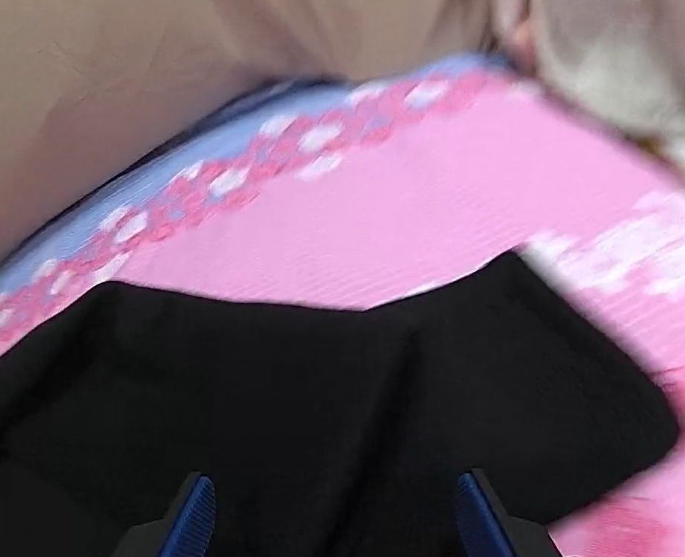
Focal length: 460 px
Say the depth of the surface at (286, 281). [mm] 261 millimeters, roughly.
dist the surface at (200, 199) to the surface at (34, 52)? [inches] Straight line: 9.0 inches.
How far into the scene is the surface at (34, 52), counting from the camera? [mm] The surface at (34, 52) sits about 326 millimeters away.
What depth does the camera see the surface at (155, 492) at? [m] It's roughly 0.167 meters from the lens.
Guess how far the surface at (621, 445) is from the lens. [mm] Roughly 126 millimeters from the viewpoint.
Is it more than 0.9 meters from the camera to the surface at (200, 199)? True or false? False
